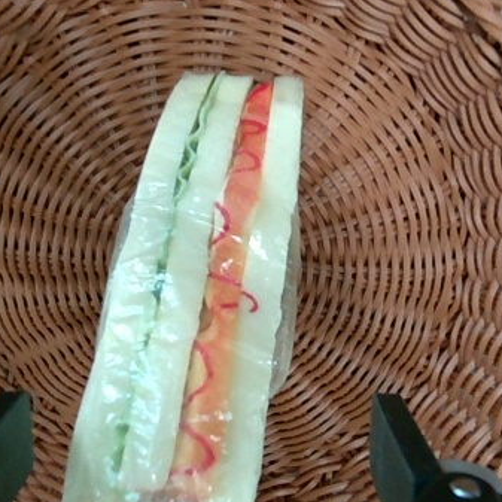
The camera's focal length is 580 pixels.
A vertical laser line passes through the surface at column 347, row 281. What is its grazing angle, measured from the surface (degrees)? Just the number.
86
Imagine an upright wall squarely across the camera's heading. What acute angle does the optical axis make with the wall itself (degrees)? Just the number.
17
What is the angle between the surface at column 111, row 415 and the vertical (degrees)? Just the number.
57
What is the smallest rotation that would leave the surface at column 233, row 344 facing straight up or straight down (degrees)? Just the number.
33
